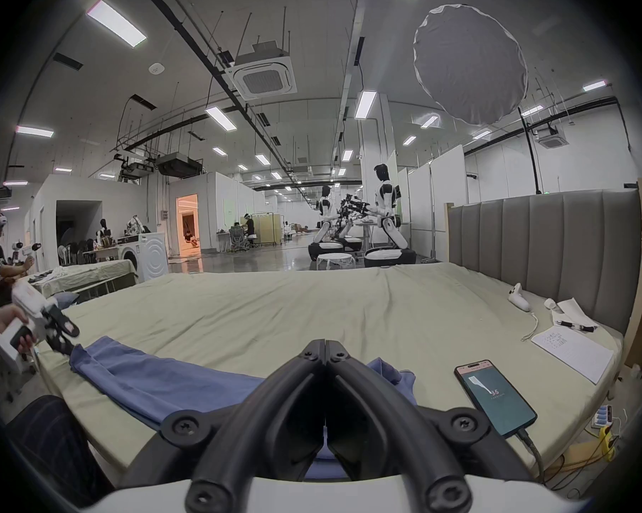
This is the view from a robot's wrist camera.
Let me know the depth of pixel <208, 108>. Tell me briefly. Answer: In camera coordinates, pixel <208, 108> has a depth of 3.08 m.
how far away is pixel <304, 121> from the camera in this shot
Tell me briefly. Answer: From where the picture was taken, pixel <304, 121> is about 6.78 m away.
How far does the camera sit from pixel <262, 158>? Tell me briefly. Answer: Looking through the camera, pixel <262, 158> is about 7.32 m away.
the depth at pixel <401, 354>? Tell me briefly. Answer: Along the camera's viewing axis, pixel <401, 354> is 0.33 m out.
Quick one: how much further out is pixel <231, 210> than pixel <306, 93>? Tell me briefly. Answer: The difference in camera distance, pixel <231, 210> minus pixel <306, 93>, is 2.66 m.
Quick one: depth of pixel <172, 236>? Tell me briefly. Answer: The distance between the lens and pixel <172, 236> is 6.74 m.
